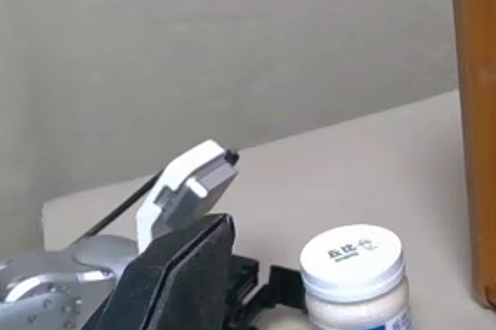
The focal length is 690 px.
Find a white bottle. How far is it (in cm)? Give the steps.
Pixel: (351, 266)
Edges: (313, 326), (409, 312)
Span in the image = √((409 − 313)² + (326 − 312)²) = 97 px
Actual span ≈ 5.7 cm
Depth = focal length × actual span ÷ span in the image = 690 × 5.7 ÷ 97 = 40.5 cm
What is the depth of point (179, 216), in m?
0.413
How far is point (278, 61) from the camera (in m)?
0.874
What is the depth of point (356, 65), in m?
0.912
